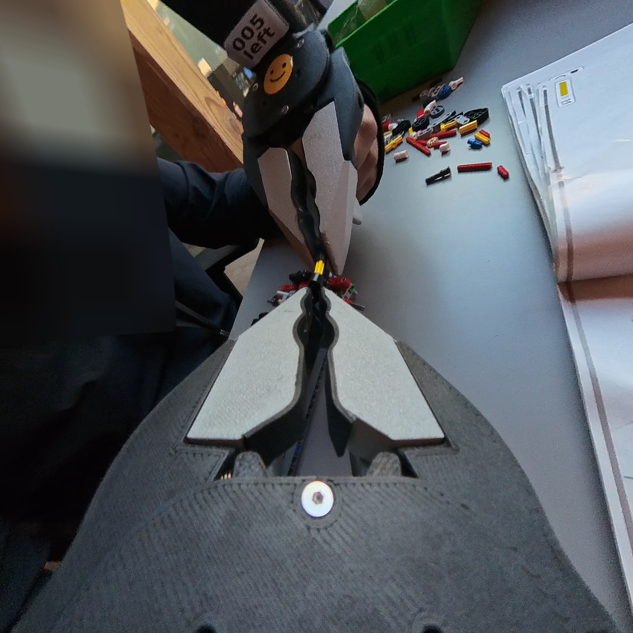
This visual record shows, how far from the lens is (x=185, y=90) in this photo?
791mm

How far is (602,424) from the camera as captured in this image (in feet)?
0.40

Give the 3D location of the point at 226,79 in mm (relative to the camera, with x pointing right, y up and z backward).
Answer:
(-1197, 3148, -3525)

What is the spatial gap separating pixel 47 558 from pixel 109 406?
0.13 meters

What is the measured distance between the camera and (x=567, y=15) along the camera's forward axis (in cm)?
29.3

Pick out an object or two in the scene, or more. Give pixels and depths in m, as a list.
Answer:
- yellow axle (319, 266): 0.154 m
- green bin (404, 37): 0.360 m

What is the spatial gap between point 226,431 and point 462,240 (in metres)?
0.23

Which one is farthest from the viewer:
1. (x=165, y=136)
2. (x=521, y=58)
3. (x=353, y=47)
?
(x=165, y=136)

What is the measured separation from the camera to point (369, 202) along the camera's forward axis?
32.8 cm

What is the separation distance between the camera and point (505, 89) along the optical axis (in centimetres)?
28.2

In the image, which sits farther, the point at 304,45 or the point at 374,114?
the point at 374,114

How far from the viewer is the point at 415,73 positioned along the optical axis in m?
0.39

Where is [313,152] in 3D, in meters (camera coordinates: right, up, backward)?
(-0.002, 0.101, -0.163)

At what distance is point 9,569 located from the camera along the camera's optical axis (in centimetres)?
20.5

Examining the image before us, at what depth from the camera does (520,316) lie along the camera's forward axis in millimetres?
169

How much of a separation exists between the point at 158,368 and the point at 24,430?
0.11 meters

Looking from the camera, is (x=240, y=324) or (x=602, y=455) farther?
(x=240, y=324)
